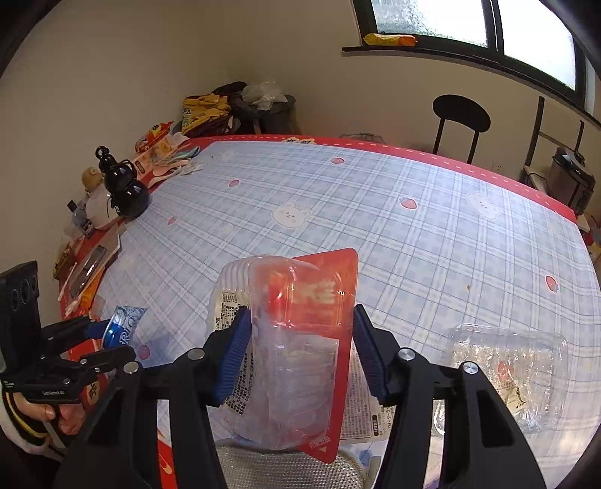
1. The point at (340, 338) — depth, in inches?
4.3 inches
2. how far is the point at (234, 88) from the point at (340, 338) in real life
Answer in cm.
136.3 centimeters
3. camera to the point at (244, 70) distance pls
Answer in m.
1.053 meters
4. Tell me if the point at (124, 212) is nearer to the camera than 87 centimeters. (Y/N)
Y
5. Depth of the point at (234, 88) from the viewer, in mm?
1019 millimeters
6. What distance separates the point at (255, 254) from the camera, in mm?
324 millimeters
